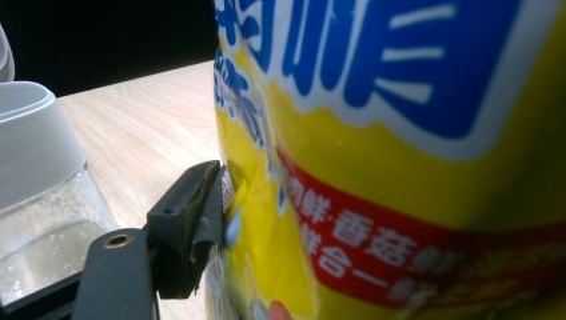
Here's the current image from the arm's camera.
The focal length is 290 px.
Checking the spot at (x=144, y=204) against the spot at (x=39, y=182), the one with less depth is the spot at (x=39, y=182).
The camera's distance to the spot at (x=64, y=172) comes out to 142 millimeters.
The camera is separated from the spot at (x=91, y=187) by 164 millimeters.
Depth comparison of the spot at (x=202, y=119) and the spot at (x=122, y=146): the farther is the spot at (x=202, y=119).
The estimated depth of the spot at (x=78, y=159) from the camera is 152 millimeters.
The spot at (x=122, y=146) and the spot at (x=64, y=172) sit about 197 millimeters from each other.
